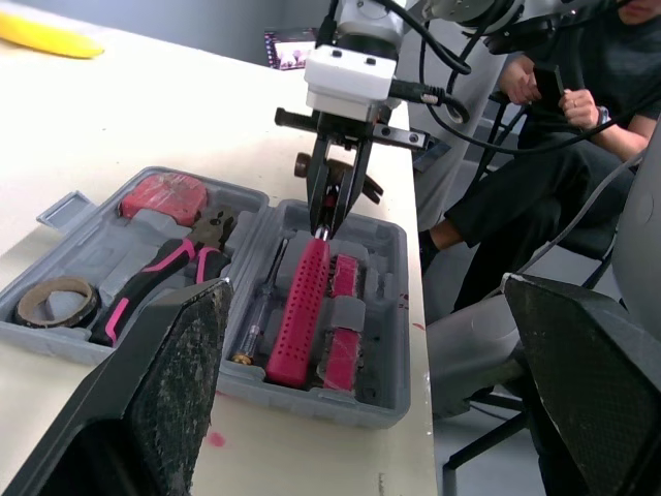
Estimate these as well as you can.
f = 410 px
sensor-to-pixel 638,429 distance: 6.0cm.
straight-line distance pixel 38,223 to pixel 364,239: 25.6cm.
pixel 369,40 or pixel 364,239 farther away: Pixel 364,239.
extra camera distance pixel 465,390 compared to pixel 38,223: 13.6cm.
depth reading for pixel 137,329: 6.9cm.
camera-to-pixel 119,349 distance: 6.5cm.
